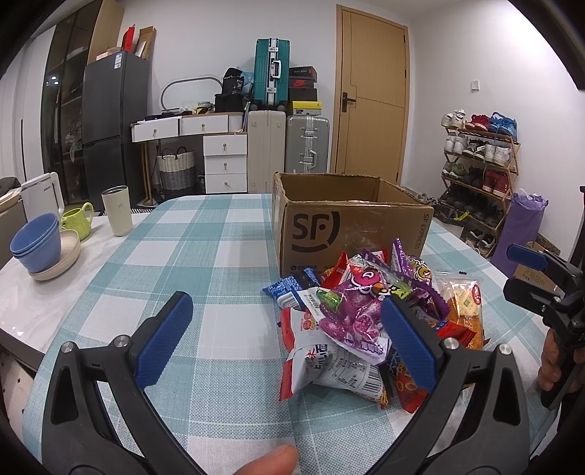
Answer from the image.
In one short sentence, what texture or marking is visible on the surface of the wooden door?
The door has a visible wood grain.
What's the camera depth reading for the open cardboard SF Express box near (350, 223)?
~12.2 inches
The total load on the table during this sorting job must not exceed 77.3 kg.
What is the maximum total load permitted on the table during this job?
77.3 kg
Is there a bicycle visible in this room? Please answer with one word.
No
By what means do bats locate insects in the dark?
Many bats locate insects by echolocation, using the echoes of their calls.
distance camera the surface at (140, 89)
~76.5 inches
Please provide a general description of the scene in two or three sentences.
The photo shows a table in a bright room, with a pile of colourful packets and a cardboard box resting on it. Behind the table are white drawers, suitcases and a wooden door. A rack of shoes stands against the wall on the right.
